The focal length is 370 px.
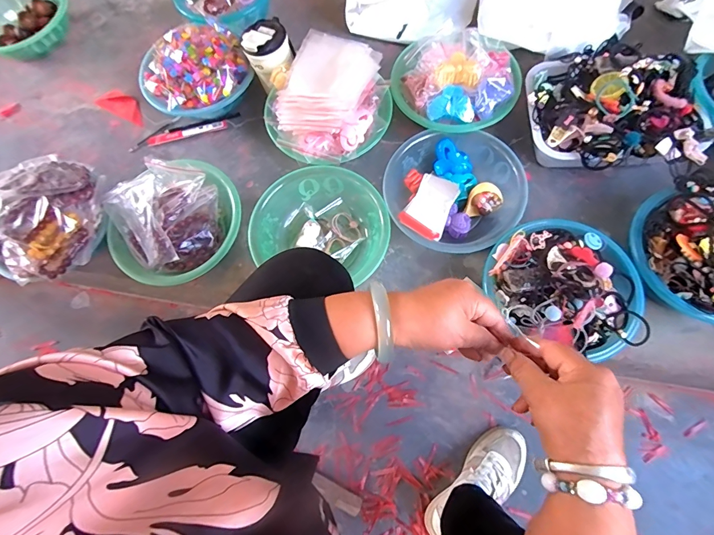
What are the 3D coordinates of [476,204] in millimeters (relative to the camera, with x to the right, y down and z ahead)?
(216, -115, 671)

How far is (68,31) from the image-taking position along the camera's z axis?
0.957m

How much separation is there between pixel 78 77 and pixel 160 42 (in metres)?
0.329

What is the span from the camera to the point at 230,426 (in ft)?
1.115

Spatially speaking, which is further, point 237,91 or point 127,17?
point 127,17

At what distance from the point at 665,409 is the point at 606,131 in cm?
57.5

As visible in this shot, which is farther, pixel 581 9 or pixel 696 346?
pixel 581 9

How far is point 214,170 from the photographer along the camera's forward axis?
68.7 cm

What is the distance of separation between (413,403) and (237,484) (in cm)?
57.0

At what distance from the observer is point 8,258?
655 mm

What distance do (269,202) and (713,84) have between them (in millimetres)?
832

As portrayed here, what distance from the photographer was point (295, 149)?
67.6cm

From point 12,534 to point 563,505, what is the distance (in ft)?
1.008

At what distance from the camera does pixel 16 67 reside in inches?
36.98

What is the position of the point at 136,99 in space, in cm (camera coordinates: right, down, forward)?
(-50.1, -38.3, 84.5)

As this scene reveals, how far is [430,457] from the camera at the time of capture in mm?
740

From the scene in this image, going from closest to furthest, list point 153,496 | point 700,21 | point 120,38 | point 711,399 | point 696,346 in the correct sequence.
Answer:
point 153,496 → point 696,346 → point 700,21 → point 711,399 → point 120,38

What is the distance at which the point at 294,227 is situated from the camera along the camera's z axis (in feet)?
2.321

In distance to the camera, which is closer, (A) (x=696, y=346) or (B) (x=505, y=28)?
(A) (x=696, y=346)

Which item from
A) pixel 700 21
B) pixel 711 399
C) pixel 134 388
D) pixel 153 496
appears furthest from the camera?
pixel 711 399

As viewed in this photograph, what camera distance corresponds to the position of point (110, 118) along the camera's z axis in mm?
858

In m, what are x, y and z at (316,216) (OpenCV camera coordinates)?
(-0.077, -0.096, 0.702)

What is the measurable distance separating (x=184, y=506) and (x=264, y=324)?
0.440ft
